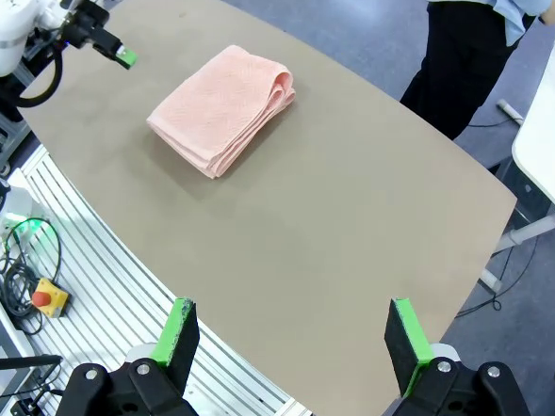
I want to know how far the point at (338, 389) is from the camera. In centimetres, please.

52.6

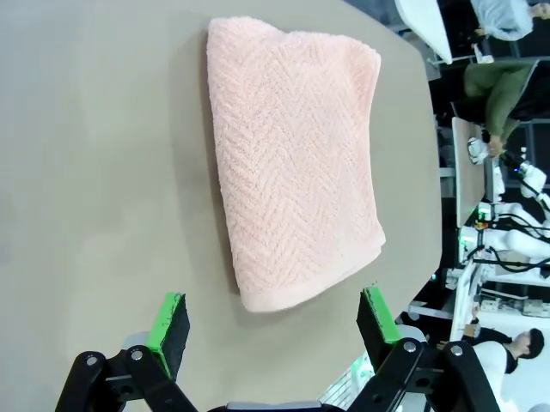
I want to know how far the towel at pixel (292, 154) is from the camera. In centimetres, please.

26.8

